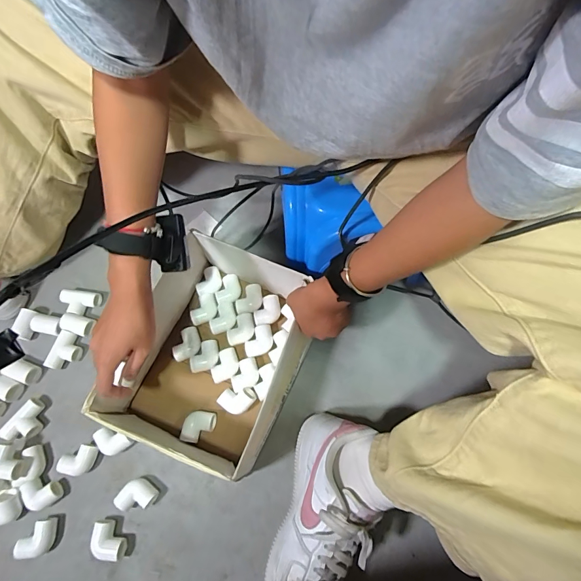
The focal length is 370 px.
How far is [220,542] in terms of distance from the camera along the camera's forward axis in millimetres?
506

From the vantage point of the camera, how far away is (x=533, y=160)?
0.214 meters

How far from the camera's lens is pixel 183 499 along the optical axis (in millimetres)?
526

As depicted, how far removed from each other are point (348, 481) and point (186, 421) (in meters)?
0.251

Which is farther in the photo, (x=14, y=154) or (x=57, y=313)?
(x=57, y=313)

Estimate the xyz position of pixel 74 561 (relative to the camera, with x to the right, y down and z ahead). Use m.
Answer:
(-0.296, 0.372, 0.501)

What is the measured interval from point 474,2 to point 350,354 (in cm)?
50.2

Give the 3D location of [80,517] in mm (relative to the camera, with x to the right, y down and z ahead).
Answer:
(-301, 325, 524)

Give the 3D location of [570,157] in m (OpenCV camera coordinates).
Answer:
(0.155, -0.074, 0.202)

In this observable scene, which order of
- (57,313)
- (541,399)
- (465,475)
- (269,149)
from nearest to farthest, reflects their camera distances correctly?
(541,399), (465,475), (269,149), (57,313)

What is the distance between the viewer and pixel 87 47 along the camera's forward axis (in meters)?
0.277

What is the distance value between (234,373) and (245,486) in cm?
16.1

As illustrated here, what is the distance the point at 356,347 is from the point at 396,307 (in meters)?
0.101

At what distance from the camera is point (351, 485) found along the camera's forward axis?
0.417 metres

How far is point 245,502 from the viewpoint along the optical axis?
1.711 ft

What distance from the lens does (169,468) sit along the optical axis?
1.784 ft

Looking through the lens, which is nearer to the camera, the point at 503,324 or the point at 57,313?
the point at 503,324

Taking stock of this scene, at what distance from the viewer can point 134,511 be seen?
1.703ft

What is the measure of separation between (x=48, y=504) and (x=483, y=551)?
0.559 m

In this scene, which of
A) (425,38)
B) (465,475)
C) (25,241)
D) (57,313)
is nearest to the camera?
(425,38)

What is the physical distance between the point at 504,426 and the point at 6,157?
2.029ft

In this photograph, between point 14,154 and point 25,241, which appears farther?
point 25,241

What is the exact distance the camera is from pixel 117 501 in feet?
1.664
